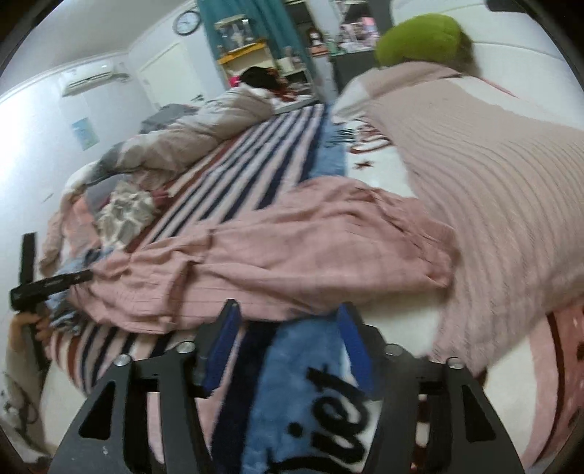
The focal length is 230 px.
further back: the spot at <173, 100> or the spot at <308, 70>: The spot at <173, 100>
the spot at <354, 261> z distance from camera: 0.174 m
nearest to cam (the spot at <242, 286>|the spot at <148, 215>): The spot at <242, 286>
